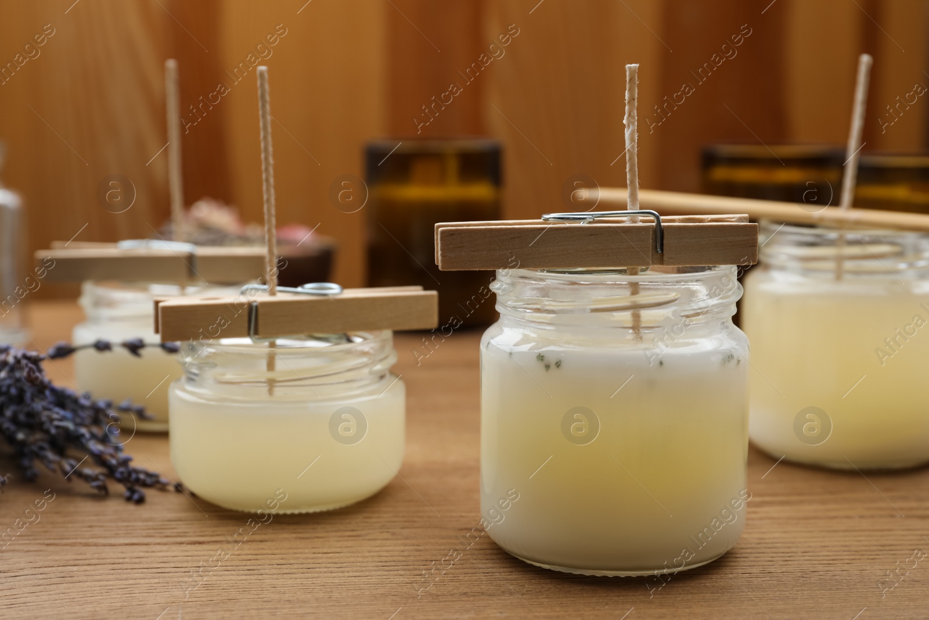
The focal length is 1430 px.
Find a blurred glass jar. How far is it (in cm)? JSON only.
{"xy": [288, 420], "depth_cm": 36.3}
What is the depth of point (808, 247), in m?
0.41
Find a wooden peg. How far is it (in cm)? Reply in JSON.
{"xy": [594, 244], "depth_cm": 32.5}
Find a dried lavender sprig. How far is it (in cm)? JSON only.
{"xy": [109, 347], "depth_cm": 42.7}
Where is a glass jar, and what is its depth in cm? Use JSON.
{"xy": [614, 420], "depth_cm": 32.7}
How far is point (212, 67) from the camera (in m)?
0.68
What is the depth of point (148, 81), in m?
0.68
